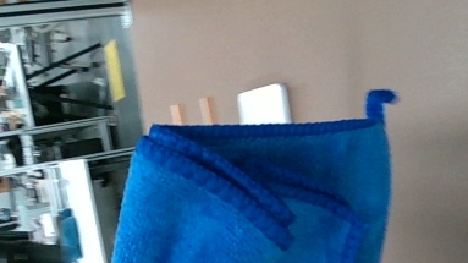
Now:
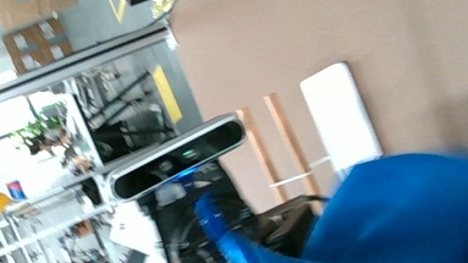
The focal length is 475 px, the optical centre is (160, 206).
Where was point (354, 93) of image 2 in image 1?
[285, 117]
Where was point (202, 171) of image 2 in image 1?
moved
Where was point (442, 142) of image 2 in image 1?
hidden
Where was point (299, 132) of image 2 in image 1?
hidden
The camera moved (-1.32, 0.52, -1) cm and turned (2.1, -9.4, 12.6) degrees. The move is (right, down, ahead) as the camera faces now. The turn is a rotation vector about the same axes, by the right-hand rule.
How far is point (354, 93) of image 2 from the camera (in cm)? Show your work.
Same point in image 1: (285, 117)
Lens distortion: small
Corrected for the turn = (285, 117) rotated by (-2.1, 9.4, -12.6) degrees = (349, 95)
Disparity in x = 349 − 354 = -5 px, too small to triangulate
Depth ≈ 64.1 cm
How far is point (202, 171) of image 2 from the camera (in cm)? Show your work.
Same point in image 1: it moved, so can't triangulate
Depth ≈ 34.7 cm
